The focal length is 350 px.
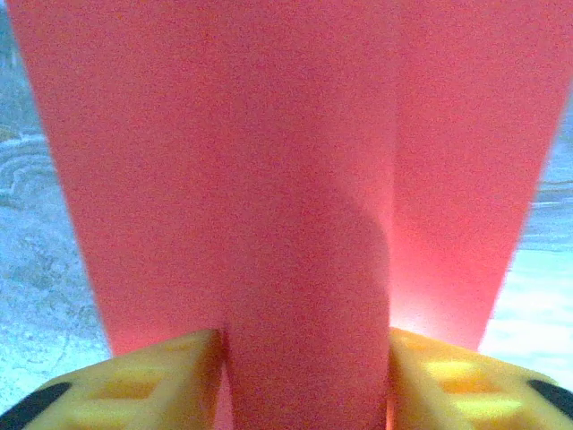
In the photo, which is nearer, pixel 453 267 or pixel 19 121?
pixel 19 121

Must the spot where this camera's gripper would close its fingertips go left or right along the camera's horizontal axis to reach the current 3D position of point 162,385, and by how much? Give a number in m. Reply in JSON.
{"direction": "left", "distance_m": 0.025}

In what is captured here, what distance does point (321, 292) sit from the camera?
62 mm

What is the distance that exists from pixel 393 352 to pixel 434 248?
0.044m

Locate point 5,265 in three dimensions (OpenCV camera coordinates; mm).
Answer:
(-81, 14, 99)

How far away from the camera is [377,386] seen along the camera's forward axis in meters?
0.071

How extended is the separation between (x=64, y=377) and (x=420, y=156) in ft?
0.323

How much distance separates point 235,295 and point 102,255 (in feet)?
0.165

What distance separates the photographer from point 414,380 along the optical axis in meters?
0.063

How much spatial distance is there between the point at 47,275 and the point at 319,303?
85mm

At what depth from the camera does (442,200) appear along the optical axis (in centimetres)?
10.4

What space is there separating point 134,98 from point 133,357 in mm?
60

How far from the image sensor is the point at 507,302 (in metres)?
0.123

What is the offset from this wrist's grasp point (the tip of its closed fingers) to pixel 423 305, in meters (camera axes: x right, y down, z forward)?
(0.041, -0.006, 0.019)

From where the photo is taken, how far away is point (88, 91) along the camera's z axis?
86 mm

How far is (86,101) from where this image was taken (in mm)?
86

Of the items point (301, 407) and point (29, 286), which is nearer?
point (301, 407)

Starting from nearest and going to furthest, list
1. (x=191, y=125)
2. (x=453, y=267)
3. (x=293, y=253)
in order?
(x=293, y=253)
(x=191, y=125)
(x=453, y=267)

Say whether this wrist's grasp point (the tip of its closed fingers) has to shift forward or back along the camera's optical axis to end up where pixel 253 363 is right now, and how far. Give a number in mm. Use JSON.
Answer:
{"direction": "back", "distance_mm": 23}

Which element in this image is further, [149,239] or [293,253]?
[149,239]

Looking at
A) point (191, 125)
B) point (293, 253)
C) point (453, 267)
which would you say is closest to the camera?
point (293, 253)

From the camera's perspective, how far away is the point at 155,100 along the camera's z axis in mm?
86

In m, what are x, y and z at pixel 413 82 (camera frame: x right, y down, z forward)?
(0.032, -0.034, 0.090)

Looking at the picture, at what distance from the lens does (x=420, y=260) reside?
0.108 m

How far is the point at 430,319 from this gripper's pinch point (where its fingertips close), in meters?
0.048

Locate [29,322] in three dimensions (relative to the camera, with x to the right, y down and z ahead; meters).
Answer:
(-0.078, 0.032, 0.104)
